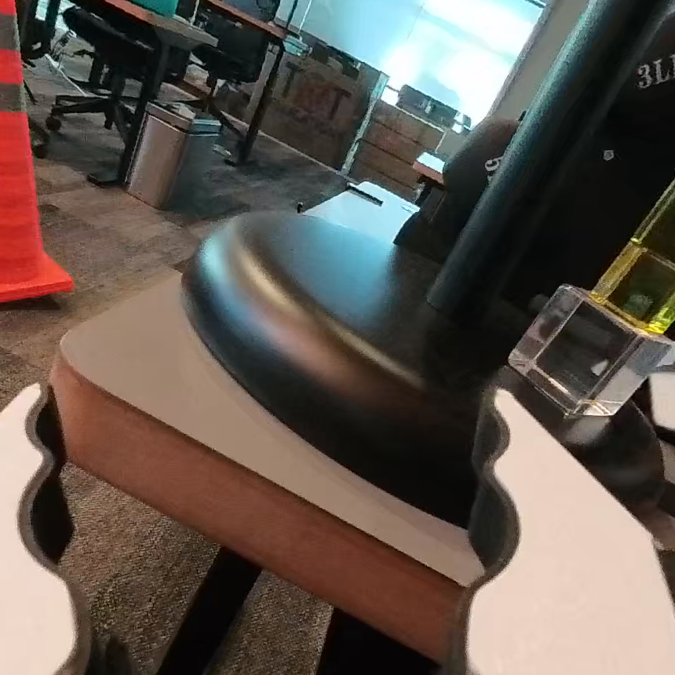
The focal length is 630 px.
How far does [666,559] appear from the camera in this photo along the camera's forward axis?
0.087 m

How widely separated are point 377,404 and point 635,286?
0.387 feet

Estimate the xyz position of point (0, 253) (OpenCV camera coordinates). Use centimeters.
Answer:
(-82.7, -19.3, 152.0)

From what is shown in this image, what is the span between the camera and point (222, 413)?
8.22 inches

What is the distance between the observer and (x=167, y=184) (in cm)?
286.0

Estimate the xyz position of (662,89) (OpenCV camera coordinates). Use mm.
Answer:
(201, -149, 458)

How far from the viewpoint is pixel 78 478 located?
112.6cm

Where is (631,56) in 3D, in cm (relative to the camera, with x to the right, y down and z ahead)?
(10.8, -10.1, 27.4)

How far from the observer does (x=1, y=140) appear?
1.435 metres

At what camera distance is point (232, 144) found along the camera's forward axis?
5.247 m

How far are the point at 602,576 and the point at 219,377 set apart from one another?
0.167 m

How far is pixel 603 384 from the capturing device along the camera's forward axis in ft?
0.869

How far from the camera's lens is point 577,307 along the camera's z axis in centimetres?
26.6

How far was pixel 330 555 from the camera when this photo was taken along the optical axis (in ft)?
0.619
